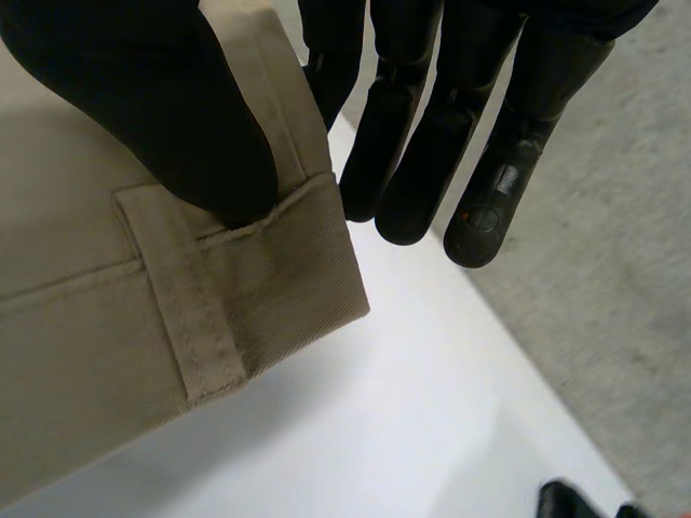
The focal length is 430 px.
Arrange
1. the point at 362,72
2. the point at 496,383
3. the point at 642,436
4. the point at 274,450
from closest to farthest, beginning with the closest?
the point at 274,450 < the point at 496,383 < the point at 642,436 < the point at 362,72

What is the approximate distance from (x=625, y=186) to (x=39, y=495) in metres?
0.58

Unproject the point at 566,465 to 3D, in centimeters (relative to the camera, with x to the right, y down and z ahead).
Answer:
(22.4, 21.0, 42.0)

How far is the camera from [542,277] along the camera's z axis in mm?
543

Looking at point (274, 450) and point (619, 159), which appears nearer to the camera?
point (274, 450)

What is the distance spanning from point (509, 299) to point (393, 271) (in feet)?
0.77

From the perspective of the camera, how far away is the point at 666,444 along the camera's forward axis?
0.49m

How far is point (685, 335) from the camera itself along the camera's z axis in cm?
47.3

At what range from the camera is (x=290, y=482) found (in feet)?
0.62

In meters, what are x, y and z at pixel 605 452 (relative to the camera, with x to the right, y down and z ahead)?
(0.326, 0.245, 0.522)

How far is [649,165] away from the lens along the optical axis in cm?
47.7

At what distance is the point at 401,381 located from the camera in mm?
302

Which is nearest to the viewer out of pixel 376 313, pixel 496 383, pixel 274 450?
pixel 274 450

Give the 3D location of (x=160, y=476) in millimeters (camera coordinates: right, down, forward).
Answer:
(-66, 81, 154)

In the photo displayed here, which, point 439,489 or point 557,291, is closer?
point 439,489

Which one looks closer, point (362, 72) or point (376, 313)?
point (376, 313)

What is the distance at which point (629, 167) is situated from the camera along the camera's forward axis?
1.596ft

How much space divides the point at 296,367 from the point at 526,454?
25.3 cm

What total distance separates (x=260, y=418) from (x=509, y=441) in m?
0.25

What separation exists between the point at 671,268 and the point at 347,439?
45.0 centimetres

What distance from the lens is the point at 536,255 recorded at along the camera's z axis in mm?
546

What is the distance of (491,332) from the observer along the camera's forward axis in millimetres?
516

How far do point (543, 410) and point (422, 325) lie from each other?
0.21m
